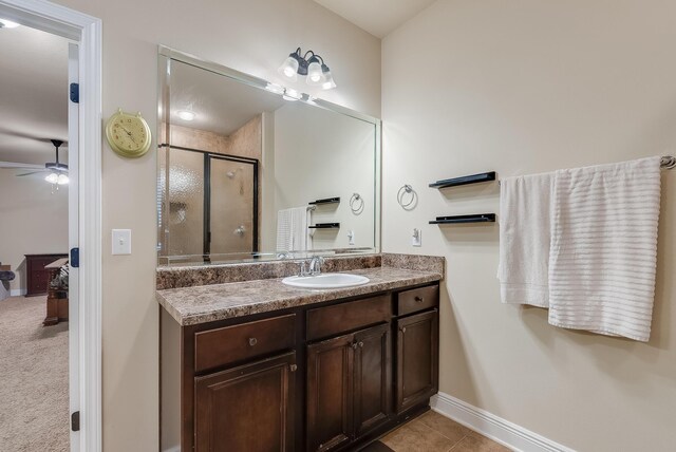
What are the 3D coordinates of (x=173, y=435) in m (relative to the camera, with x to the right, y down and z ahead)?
(-0.82, 1.04, 1.47)

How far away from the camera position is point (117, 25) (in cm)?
134

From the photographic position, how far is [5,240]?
5.50m

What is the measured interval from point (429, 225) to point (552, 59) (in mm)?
1115

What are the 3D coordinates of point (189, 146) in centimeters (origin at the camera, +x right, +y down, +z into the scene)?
(-80, -43, 159)

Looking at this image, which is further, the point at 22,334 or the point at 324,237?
the point at 22,334

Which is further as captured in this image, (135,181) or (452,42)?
(452,42)

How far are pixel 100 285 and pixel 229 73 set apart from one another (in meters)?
1.27

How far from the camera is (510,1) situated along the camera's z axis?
1.68 metres

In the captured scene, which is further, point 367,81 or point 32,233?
point 32,233

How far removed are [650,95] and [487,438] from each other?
6.21 ft

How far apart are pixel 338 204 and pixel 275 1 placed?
1.38 metres

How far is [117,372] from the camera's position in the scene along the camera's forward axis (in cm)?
133

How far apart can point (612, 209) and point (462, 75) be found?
1166mm

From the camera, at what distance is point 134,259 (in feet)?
4.54

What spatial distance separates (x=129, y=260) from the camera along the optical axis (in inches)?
53.9

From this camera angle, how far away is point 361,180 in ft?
7.88

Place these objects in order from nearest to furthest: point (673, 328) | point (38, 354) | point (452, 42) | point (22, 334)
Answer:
point (673, 328) → point (452, 42) → point (38, 354) → point (22, 334)

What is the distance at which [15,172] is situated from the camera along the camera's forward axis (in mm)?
5547

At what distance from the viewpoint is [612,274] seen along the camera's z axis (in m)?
1.27

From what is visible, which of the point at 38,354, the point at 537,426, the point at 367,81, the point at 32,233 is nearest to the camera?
the point at 537,426

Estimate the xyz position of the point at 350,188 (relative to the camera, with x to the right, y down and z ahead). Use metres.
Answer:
(0.10, -0.30, 2.36)

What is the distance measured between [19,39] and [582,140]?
351 cm
